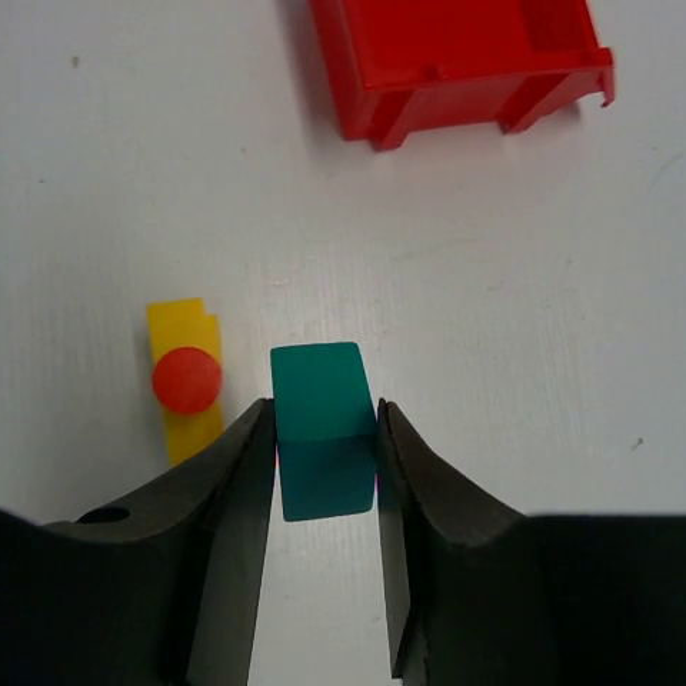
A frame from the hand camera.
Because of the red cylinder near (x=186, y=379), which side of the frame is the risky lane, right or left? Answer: left
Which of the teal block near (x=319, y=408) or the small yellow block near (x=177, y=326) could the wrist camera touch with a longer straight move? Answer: the small yellow block
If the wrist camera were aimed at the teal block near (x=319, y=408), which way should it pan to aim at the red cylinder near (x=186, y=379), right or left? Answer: left
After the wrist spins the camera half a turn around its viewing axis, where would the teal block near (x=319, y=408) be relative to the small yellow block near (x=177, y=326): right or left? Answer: left
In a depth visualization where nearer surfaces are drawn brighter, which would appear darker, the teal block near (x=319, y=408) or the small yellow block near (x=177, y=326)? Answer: the small yellow block
